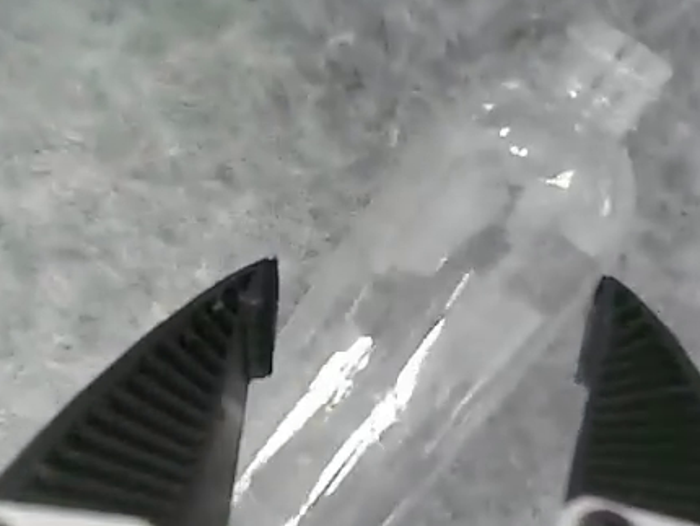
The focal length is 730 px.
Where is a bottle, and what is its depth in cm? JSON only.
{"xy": [492, 233], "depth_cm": 16.0}
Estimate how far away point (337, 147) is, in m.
0.159
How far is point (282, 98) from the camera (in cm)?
15.7
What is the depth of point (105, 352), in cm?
17.7
